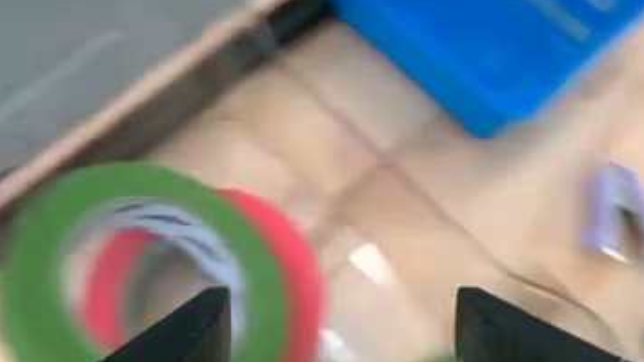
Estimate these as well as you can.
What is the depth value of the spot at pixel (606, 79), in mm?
~366 millimetres

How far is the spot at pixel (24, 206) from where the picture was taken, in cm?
~32 centimetres

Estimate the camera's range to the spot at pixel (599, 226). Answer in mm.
~311 millimetres

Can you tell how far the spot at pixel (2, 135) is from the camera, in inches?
~11 inches

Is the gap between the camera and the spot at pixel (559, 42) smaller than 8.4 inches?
no

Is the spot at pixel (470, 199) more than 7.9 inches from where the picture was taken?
yes

